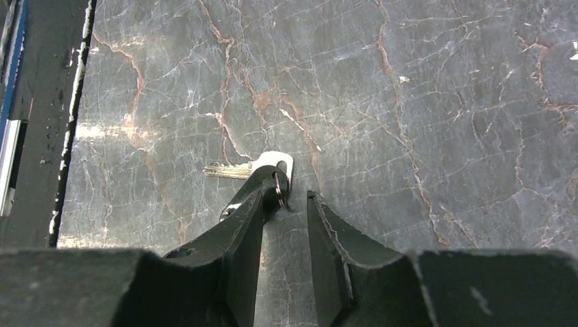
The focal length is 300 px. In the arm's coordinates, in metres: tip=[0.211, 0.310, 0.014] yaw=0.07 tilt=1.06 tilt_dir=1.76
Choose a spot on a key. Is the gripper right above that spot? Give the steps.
Key: pixel (249, 167)
Where the gripper would land: (286, 198)
Gap right in the picture ≈ -0.022 m
Gap up in the picture ≈ 0.018 m
Picture right, in the arm's axes = (cos(yaw), sin(yaw)) = (cos(0.07), sin(0.07)) = (0.998, 0.070)
Picture up, in the arm's axes = (-sin(yaw), cos(yaw)) = (-0.070, 0.998)
Move = gap right * picture right + gap up * picture up = -0.022 * (0.998, 0.070) + 0.018 * (-0.070, 0.998) = (-0.023, 0.016) m
Target = tip + move = (0.211, 0.310) + (-0.023, 0.016) = (0.188, 0.326) m
Length of the move = sqrt((-0.023)^2 + 0.016^2) = 0.028 m
Lined up (within 0.02 m)? 0.028 >= 0.02, so no
